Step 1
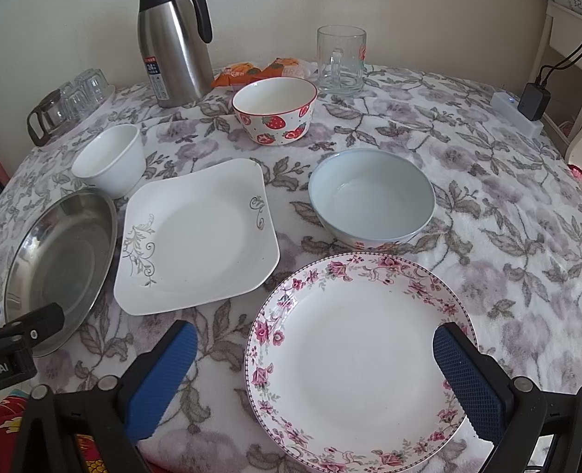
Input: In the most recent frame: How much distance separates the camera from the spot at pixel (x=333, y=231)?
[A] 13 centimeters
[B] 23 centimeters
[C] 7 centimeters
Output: B
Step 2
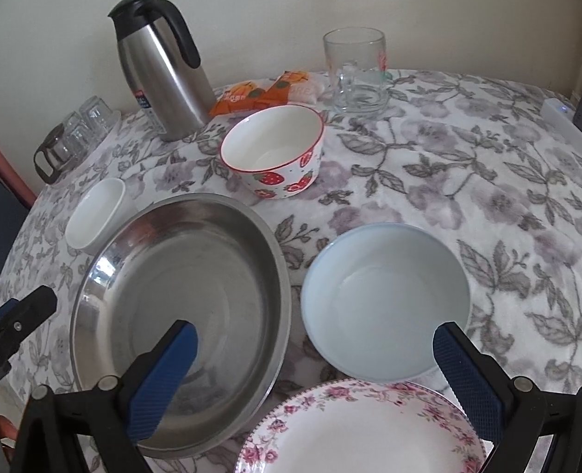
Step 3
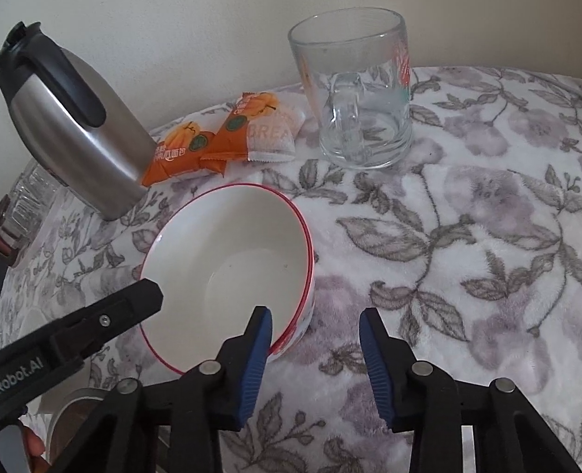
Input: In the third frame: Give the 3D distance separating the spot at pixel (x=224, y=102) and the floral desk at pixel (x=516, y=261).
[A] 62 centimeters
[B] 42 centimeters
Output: B
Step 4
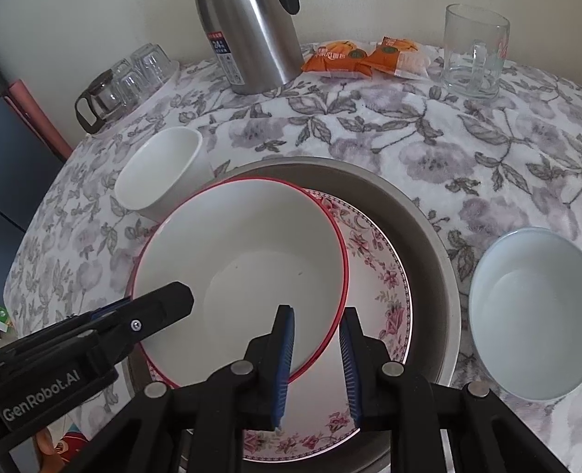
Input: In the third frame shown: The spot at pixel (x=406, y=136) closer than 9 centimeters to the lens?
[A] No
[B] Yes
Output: A
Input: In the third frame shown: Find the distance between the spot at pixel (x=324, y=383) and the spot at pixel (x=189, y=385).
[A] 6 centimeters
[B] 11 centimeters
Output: B
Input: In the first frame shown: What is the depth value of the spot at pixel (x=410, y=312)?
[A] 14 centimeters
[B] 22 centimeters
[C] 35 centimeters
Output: B
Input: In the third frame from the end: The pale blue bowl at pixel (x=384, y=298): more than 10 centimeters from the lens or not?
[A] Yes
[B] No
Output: A
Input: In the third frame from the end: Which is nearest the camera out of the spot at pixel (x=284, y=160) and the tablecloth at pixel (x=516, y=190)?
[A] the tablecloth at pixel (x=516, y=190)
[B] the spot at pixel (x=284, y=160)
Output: A
